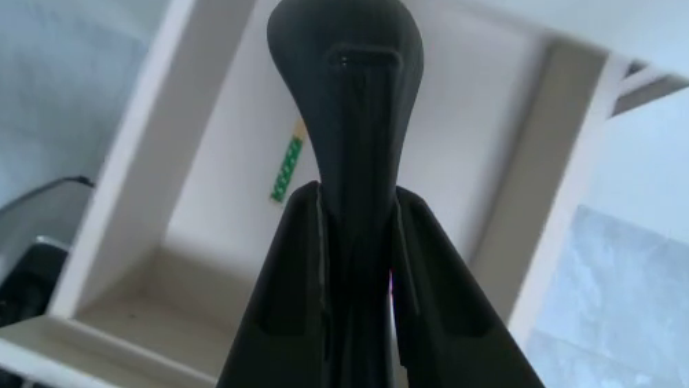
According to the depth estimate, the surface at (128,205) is 36 centimetres from the camera.
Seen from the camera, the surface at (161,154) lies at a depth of 38 centimetres.
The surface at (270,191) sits 46 centimetres from the camera.
